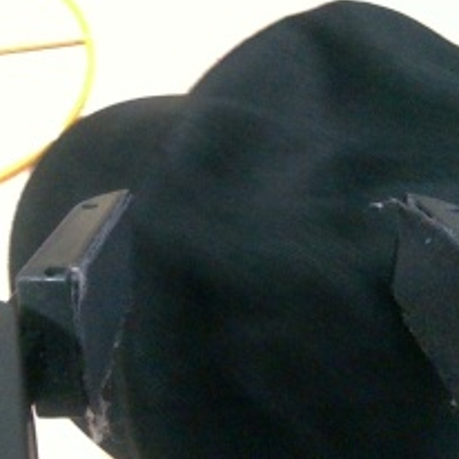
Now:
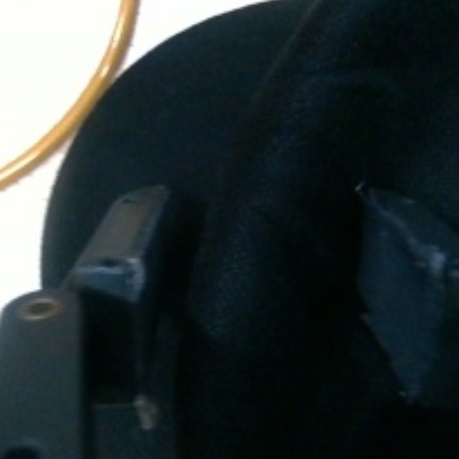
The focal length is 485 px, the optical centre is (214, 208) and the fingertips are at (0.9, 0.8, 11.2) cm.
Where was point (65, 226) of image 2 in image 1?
[33, 228]
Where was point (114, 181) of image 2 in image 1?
[84, 186]
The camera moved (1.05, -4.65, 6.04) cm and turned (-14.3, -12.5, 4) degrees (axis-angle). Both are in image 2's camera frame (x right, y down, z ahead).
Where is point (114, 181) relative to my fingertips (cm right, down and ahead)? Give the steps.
Match in image 1: (84, 186)
Lens distortion: small
Without the rotation = (84, 186) rotated by (14.3, 12.5, -4) degrees = (185, 69)
Parallax in y = 69 - 181 = -112 px
Pixels from centre = 69 - 208 = -139 px
Depth = (focal length * move down - pixels from centre * move ahead) / parallax = (485 * (-4.65) - (-139) * 6.04) / (-112) = (-2255.25 - (-839.56)) / (-112) = -1415.69 / (-112) = 12.6 cm
Right of the camera = (x - centre x) * depth / focal length = (114 - 214) * 12.6 / 485 = -2.6 cm
Down from the camera = (y - centre y) * depth / focal length = (181 - 208) * 12.6 / 485 = -0.7 cm
From the fingertips = (right, down, depth) - fingertips = (-2.6, -0.7, 12.6) - (0.9, 0.8, 11.2) = (-3.5, -1.5, 1.4) cm
Between the fingers? no
